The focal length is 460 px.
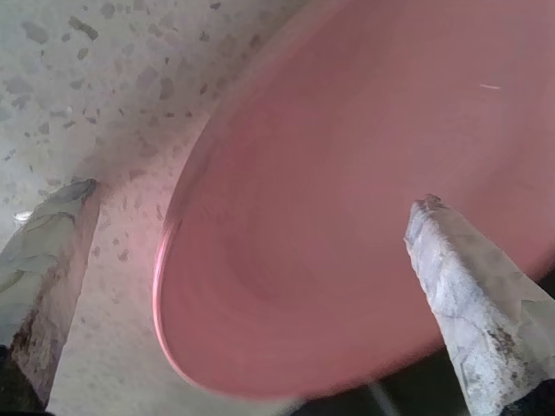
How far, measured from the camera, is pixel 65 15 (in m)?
0.093

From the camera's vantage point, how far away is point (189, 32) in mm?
108

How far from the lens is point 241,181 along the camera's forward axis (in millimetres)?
133

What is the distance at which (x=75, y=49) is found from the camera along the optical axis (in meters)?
0.098

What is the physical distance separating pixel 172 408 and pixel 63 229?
0.520 ft

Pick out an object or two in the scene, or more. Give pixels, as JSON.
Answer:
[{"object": "plate", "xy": [358, 199]}]

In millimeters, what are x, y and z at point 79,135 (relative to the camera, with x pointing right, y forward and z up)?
(-50, 110, 18)

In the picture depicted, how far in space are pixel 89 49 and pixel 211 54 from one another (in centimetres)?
3.0

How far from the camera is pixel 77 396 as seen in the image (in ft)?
0.577

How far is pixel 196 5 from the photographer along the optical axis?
106 millimetres

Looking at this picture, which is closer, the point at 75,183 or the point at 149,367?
the point at 75,183

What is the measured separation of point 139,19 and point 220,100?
30 millimetres

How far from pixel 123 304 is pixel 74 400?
0.060m

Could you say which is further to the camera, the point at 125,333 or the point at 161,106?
the point at 125,333

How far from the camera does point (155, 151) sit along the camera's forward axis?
123mm

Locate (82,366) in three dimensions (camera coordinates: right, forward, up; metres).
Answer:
(-0.076, 0.165, -0.062)

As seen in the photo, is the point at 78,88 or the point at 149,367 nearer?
the point at 78,88

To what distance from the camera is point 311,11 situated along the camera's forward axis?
0.118 m
